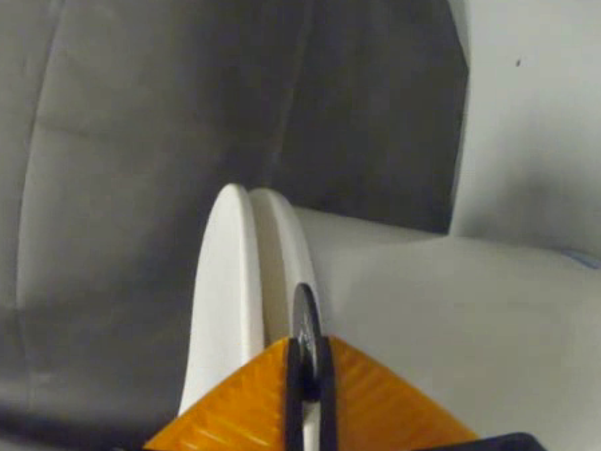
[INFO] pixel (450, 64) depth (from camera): 0.516 m.
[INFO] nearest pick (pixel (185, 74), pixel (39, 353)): Pixel (185, 74).
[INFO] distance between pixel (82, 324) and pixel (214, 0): 0.545 m.
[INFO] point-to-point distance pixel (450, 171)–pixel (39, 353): 0.711 m.
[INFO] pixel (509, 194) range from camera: 0.444 m.
